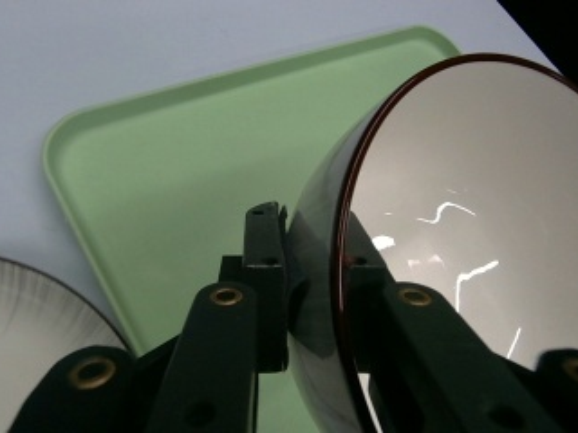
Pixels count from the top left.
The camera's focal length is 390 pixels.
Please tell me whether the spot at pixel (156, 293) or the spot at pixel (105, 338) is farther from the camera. spot at pixel (156, 293)
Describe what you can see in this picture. Dark gripper fingers hold the side of a shiny white bowl with a brown rim above a light green tray, with part of another round dish at the lower left.
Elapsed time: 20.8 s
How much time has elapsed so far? 20.8 seconds have elapsed.
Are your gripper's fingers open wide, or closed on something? Closed on a bowl's rim
